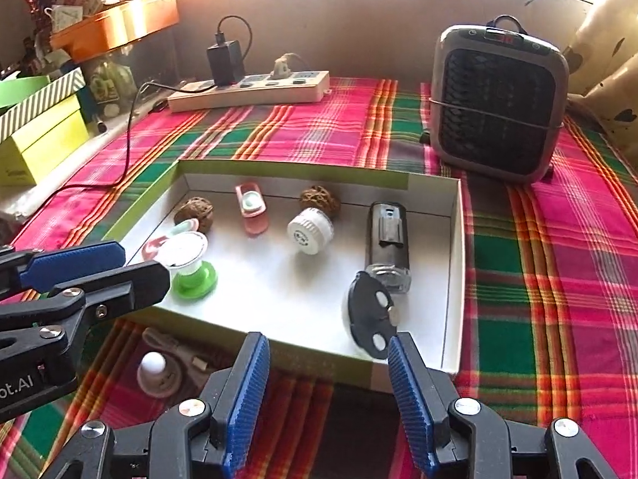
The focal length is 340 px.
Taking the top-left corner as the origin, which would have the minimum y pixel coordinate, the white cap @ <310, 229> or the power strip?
the power strip
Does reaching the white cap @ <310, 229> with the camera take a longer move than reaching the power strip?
no
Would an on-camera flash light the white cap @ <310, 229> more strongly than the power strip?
yes
